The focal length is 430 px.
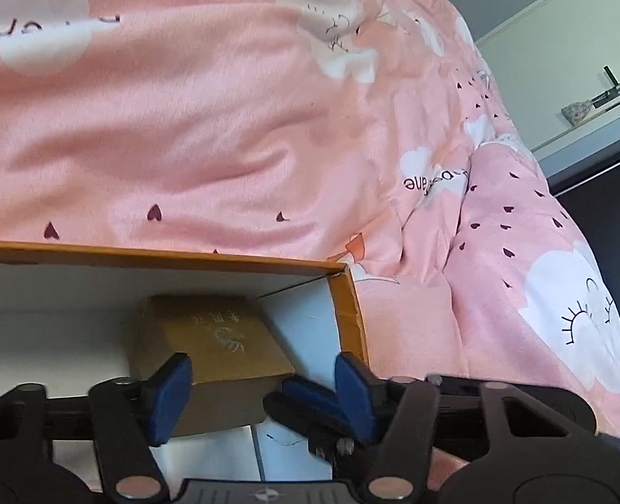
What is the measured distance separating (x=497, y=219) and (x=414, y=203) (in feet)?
0.335

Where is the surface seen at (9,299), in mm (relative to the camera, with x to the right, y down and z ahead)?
(-137, 22, 161)

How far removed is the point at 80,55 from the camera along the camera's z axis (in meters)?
0.214

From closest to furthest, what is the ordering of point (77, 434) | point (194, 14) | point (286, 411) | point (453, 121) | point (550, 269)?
point (77, 434)
point (286, 411)
point (194, 14)
point (550, 269)
point (453, 121)

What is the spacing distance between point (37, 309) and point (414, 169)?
454 millimetres

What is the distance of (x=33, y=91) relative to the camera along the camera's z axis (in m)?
0.205

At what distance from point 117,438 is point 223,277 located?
0.381 feet

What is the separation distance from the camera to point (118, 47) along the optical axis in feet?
0.750

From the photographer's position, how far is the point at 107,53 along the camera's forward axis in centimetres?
22.5

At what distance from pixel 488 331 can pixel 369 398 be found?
0.294 meters

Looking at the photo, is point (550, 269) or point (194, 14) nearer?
point (194, 14)

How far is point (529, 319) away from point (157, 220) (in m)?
0.320

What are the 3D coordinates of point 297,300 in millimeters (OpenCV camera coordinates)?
(-6, 25, 223)

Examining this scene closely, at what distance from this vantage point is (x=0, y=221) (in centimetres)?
19.8

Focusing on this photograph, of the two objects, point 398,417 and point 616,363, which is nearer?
point 398,417

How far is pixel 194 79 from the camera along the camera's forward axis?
273 millimetres

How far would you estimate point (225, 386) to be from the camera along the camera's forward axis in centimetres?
18.5

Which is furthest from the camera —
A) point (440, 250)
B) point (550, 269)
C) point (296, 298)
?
point (440, 250)

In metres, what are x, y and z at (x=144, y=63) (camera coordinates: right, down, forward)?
(-0.105, -0.124, 0.246)

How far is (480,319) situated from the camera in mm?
371

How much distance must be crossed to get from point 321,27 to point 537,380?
15.92 inches

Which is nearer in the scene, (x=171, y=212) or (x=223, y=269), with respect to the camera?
(x=223, y=269)

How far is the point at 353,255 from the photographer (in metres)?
0.379
